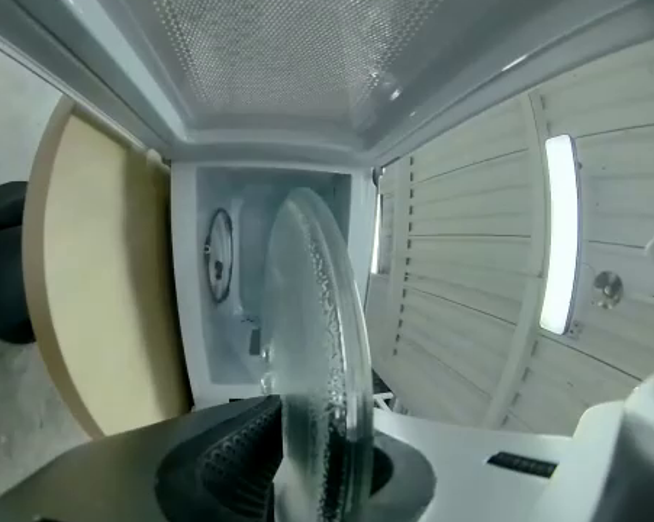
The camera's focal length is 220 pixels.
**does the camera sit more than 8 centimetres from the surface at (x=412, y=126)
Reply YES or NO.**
YES

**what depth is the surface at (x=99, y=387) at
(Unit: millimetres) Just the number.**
101

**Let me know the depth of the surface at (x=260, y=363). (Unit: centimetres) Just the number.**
33.2

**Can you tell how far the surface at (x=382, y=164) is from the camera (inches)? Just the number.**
10.0

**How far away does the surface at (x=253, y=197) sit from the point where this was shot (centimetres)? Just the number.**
49.4

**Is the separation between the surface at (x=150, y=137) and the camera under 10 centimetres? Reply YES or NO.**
NO

